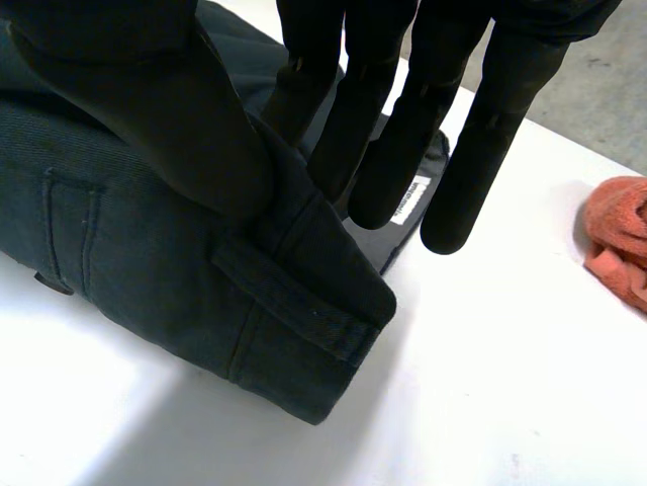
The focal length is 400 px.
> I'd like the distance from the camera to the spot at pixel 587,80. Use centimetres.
59.2 centimetres
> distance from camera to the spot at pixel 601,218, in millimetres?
332 millimetres
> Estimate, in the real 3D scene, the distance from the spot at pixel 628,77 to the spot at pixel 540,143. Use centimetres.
16.8 centimetres
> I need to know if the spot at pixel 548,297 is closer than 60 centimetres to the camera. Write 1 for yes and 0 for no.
1
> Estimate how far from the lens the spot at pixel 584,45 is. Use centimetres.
57.1 centimetres
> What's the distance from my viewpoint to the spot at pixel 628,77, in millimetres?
570 millimetres
